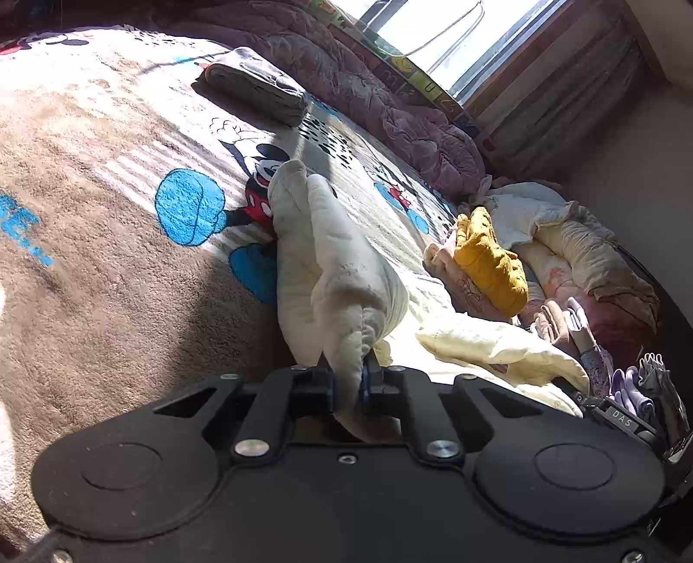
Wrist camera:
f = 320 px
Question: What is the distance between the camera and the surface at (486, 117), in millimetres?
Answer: 1586 millimetres

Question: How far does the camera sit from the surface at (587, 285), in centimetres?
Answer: 72.9 centimetres

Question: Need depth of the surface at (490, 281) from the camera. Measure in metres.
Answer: 0.548 metres

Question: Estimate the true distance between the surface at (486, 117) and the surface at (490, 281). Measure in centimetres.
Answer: 150.2 centimetres

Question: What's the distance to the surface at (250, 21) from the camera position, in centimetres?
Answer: 106.5 centimetres

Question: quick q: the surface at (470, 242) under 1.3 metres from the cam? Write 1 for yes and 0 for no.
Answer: 1

